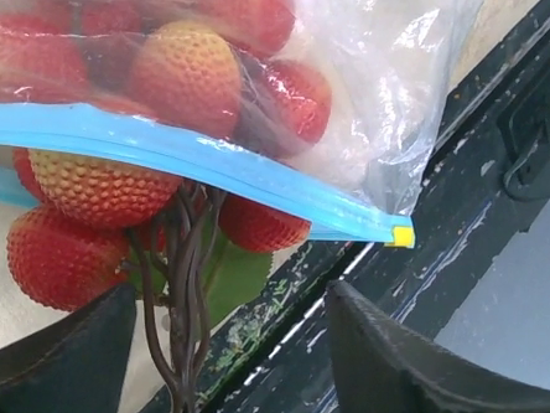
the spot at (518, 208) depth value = 40.3 cm
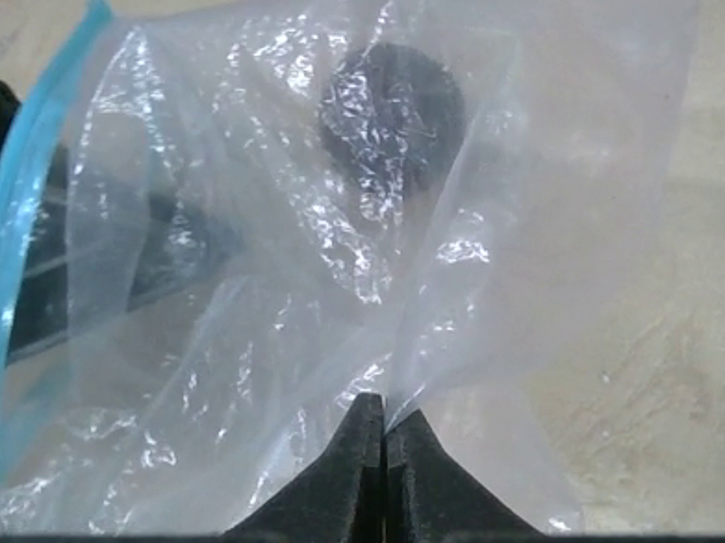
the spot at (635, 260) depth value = 26.2 cm
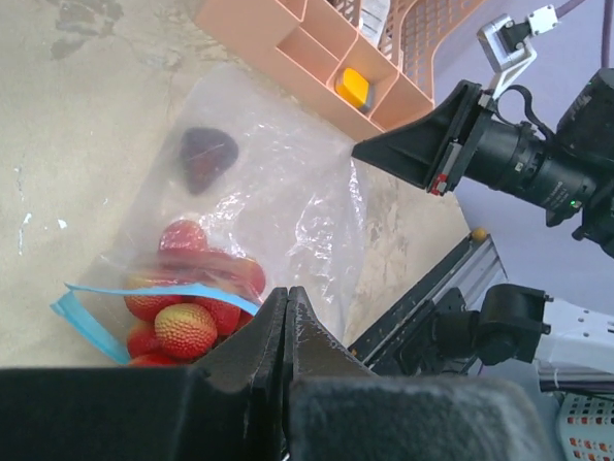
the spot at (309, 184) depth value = 48.9 cm
